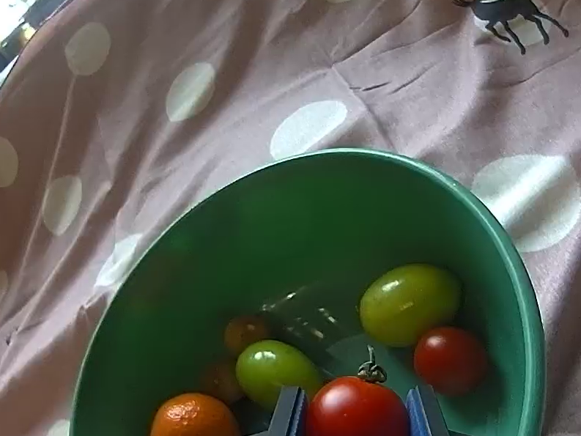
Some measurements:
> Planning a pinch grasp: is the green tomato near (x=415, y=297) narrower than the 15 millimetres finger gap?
No.
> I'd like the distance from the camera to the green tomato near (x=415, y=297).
192 millimetres.
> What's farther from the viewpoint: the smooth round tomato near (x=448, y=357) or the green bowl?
The green bowl.
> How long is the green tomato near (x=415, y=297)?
46 millimetres.
